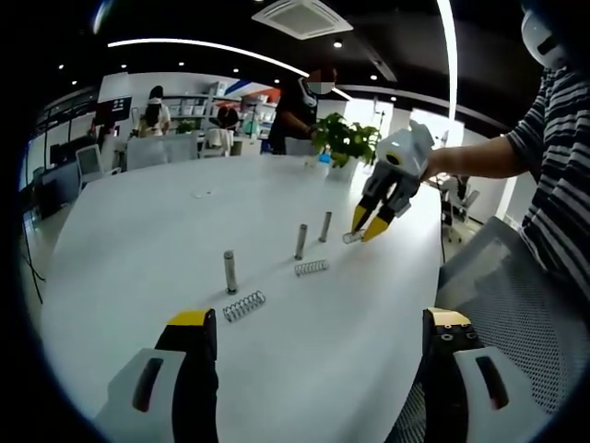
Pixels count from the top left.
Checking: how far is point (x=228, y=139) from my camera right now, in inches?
96.6 inches
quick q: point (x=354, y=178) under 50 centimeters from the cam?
No
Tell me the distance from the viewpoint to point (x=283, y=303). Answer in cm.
22.3 centimeters
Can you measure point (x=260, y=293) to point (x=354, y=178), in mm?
941 millimeters
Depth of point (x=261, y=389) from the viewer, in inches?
4.8 inches
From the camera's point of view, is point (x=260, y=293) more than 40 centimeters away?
No
